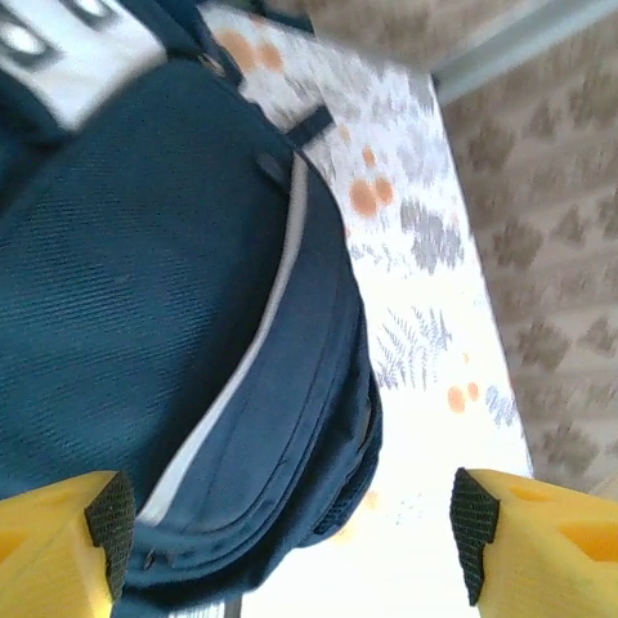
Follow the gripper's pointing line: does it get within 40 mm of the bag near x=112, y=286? no
